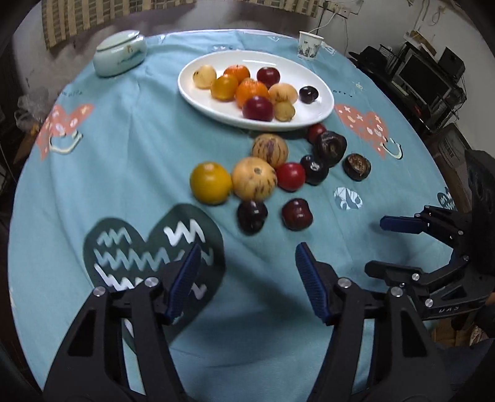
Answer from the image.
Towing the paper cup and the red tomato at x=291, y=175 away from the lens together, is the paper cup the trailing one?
No.

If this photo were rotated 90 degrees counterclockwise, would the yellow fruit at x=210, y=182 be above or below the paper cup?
Below.

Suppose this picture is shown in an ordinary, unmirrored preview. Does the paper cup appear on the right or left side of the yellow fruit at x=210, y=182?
Right.

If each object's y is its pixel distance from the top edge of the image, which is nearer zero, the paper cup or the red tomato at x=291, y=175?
The paper cup.

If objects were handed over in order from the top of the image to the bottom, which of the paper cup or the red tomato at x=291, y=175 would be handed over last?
The red tomato.

